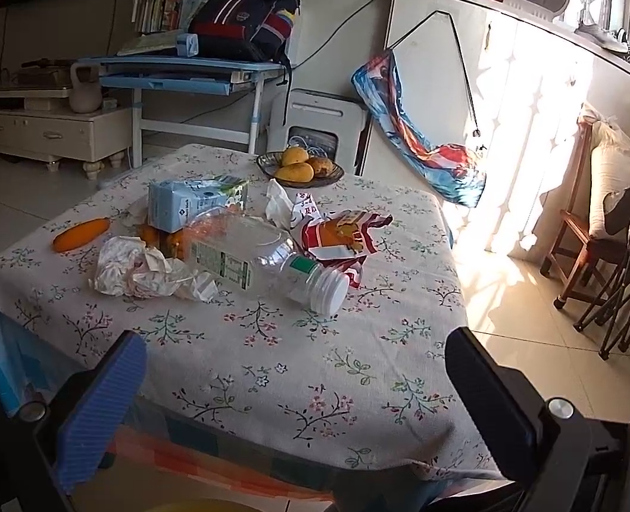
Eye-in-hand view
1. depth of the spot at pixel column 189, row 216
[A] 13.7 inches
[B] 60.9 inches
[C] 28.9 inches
A
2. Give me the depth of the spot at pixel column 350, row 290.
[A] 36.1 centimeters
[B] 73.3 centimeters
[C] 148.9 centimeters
A
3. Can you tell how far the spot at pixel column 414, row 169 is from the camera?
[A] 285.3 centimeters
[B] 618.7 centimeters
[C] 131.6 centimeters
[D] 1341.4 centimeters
C
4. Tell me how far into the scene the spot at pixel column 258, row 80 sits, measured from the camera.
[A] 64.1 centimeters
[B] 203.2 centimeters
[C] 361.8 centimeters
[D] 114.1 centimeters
D
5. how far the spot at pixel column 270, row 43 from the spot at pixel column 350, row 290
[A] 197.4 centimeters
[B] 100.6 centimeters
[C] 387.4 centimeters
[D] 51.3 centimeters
B
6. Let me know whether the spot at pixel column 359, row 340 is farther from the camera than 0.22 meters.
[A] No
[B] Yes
B
